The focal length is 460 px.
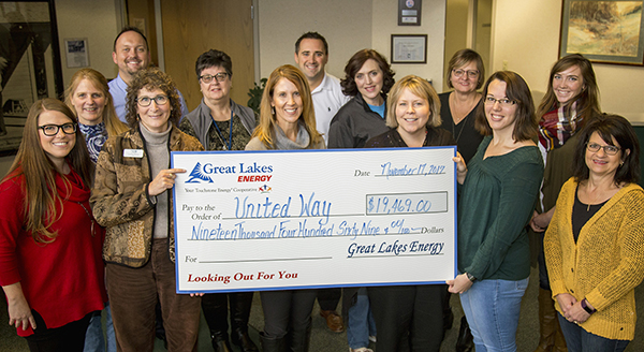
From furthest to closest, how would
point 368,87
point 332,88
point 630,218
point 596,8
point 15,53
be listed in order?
point 596,8
point 15,53
point 332,88
point 368,87
point 630,218

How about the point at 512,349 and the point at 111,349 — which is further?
the point at 111,349

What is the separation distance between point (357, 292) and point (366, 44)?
3422mm

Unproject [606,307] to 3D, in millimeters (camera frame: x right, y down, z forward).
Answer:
(1078, 498, 1757)

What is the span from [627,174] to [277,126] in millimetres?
1447

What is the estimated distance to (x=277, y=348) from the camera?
2.07 m

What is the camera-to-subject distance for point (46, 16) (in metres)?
4.26

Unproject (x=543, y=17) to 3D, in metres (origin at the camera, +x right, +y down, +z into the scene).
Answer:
(2.86, -2.04, 5.99)

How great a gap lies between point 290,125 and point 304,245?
0.59 meters

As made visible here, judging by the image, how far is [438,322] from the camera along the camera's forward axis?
1.98 meters

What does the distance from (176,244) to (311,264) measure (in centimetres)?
56

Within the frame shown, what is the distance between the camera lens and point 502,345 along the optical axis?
6.12ft

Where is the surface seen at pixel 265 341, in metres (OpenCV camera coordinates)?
(-0.25, 0.74, 2.07)

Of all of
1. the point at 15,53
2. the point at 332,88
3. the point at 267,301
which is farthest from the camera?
the point at 15,53

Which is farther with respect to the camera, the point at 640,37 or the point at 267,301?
the point at 640,37

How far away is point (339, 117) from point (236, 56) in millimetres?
3271

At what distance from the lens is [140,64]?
9.93 feet

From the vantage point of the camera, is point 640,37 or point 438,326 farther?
point 640,37

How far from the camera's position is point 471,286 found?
6.19 ft

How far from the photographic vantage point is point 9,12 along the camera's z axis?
3.99m

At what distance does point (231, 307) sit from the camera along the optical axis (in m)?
2.77

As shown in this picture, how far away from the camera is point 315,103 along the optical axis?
10.4 feet

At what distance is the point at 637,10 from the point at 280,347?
4696 mm
